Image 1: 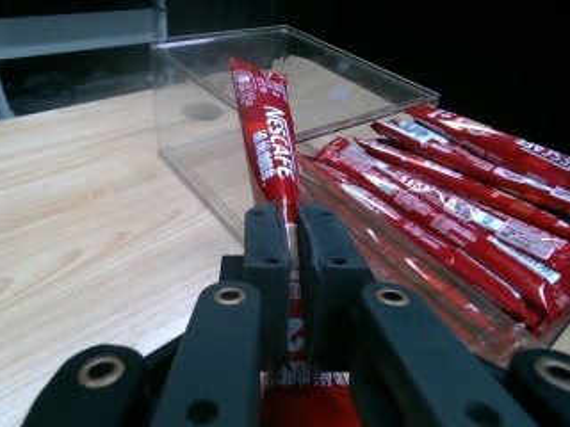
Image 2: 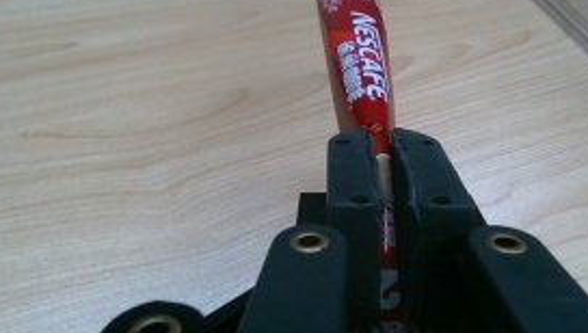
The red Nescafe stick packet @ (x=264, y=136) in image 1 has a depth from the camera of 14 cm.
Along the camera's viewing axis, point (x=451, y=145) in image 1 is 27 cm out.
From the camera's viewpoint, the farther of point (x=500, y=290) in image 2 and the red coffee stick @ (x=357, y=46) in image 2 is the red coffee stick @ (x=357, y=46) in image 2.
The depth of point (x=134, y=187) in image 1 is 34 cm.
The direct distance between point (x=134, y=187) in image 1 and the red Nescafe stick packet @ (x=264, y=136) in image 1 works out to 24 cm.
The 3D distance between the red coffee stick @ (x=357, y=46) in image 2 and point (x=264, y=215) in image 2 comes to 8 cm.
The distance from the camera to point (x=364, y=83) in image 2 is 12 cm.
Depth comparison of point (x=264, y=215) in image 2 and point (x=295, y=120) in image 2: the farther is point (x=295, y=120) in image 2.
